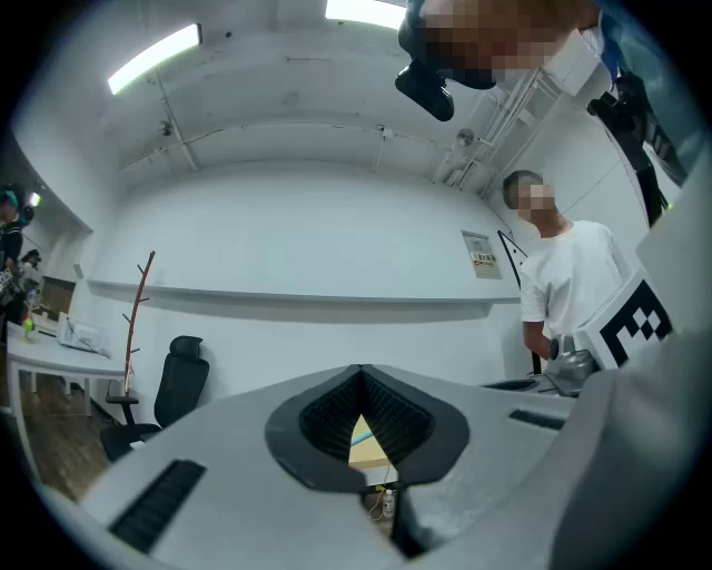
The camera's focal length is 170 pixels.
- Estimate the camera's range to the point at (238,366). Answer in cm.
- Close to 96.5 cm.
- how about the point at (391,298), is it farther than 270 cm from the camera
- No.
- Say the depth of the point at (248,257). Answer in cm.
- 110.8 cm.
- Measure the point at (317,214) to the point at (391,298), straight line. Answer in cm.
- Estimated: 92.1 cm.
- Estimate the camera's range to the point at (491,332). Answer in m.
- The depth is 1.348 m.
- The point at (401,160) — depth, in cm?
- I'd estimate 170.1 cm.
